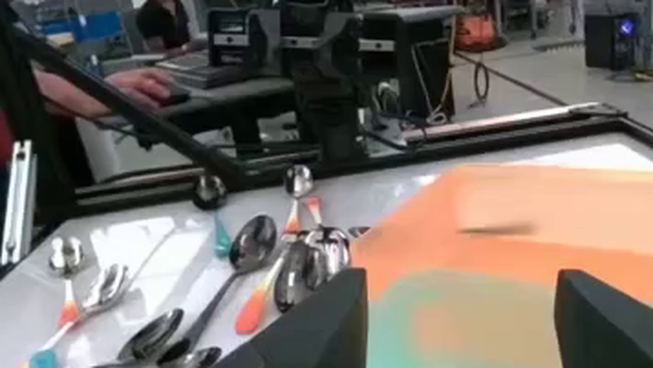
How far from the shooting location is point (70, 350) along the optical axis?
429 millimetres

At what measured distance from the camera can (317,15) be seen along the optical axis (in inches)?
22.13

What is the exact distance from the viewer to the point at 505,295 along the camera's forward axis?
324mm

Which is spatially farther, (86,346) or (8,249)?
(8,249)

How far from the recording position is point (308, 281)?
45.9cm

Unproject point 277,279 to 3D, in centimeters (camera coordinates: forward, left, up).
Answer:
(46.8, 3.6, -7.4)

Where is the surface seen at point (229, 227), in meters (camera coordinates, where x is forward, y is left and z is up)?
(0.615, 0.095, -0.045)

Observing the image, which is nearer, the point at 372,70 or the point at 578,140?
the point at 372,70

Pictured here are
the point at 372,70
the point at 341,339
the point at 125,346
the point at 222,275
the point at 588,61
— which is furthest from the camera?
the point at 588,61

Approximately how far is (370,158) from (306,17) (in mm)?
214

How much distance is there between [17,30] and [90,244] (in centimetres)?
27.8

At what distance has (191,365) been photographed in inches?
15.17

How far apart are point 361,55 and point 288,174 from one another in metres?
0.182

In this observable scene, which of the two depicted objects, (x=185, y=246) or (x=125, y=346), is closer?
(x=125, y=346)

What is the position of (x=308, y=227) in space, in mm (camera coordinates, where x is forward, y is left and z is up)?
(564, 15, -41)

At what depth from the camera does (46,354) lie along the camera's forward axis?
16.86 inches

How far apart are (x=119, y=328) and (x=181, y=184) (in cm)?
31.5

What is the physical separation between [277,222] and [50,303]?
21.1 cm

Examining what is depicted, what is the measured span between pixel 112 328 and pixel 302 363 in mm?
416

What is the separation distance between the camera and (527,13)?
4.712m

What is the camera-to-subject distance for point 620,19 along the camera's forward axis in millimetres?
3829

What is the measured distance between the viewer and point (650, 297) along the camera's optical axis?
0.280m

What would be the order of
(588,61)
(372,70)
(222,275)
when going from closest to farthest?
(222,275) < (372,70) < (588,61)
